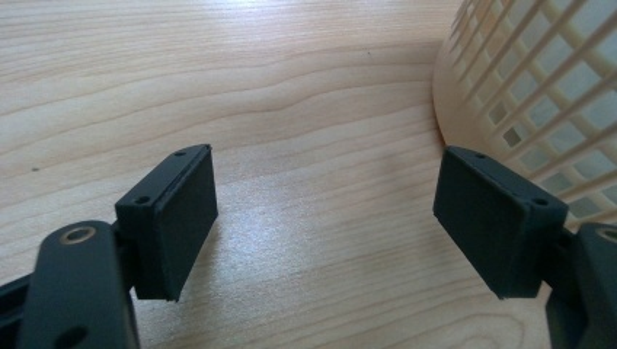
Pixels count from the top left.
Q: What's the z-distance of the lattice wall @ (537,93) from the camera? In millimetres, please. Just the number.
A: 119
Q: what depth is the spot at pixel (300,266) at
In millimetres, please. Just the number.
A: 124
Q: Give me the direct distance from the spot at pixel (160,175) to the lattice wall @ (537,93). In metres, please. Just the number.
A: 0.135
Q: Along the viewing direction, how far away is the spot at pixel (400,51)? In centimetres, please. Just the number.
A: 19.3
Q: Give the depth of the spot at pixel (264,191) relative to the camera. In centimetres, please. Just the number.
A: 13.6
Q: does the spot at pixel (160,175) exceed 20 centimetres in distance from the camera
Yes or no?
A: no
